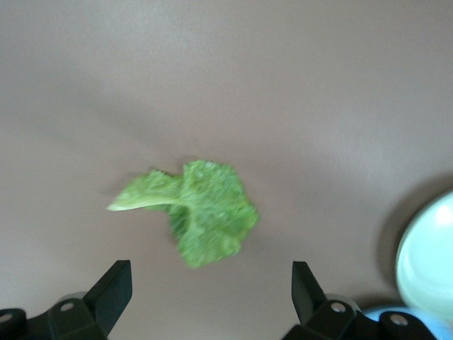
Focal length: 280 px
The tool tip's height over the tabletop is 18.1 cm.
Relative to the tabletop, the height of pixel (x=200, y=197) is 1.7 cm.
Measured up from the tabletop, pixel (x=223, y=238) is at 2.1 cm.
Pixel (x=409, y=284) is 1.8 cm above the tabletop.
